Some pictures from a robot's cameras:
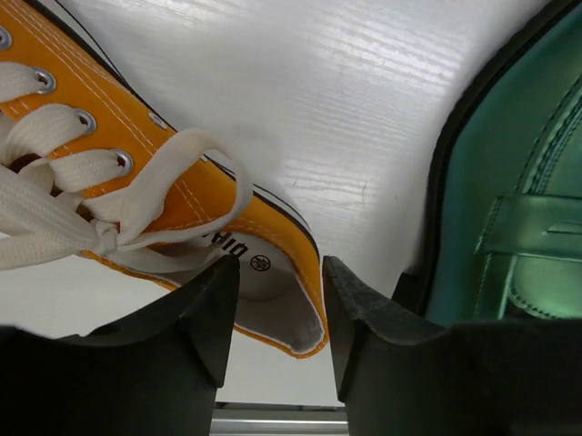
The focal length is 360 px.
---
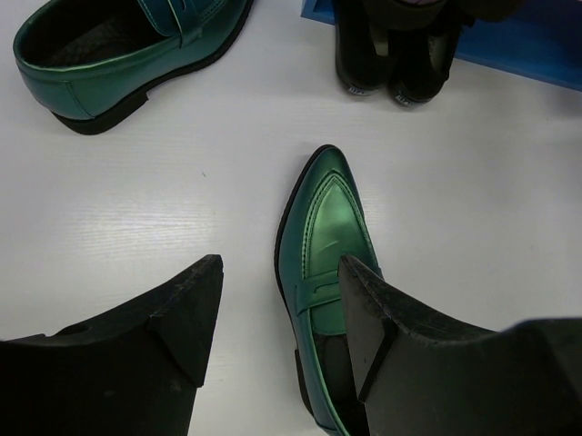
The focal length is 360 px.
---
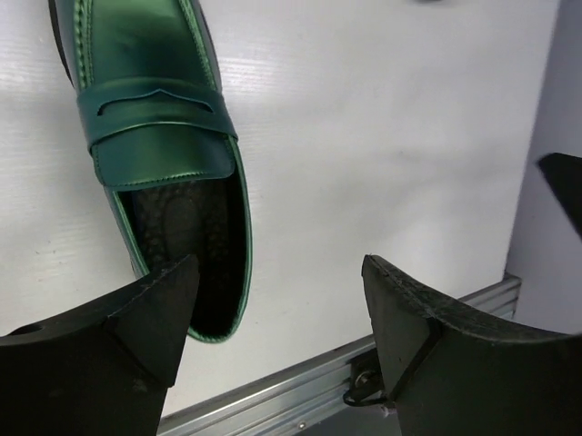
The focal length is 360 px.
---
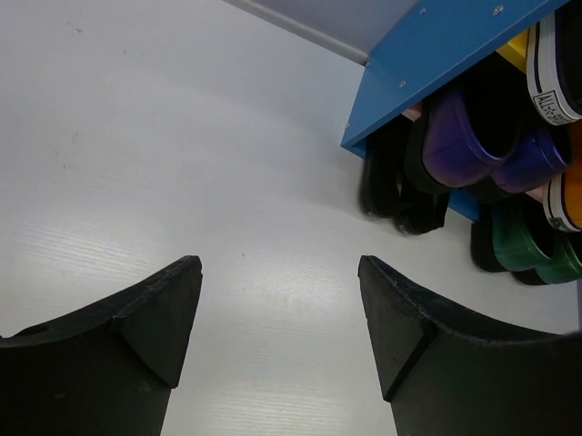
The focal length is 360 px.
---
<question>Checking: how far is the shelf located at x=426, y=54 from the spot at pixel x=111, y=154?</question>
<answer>around 38.8 cm</answer>
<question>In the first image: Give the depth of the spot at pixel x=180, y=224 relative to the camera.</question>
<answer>around 13.1 cm</answer>
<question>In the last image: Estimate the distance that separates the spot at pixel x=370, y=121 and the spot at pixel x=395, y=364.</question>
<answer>around 43.4 cm</answer>
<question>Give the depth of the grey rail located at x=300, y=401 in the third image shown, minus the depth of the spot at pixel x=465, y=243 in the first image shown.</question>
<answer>24.9 cm</answer>
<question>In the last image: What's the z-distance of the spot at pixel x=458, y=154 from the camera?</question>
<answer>around 35.5 cm</answer>
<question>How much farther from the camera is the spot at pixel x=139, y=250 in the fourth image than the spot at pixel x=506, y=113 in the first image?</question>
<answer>24.1 cm</answer>
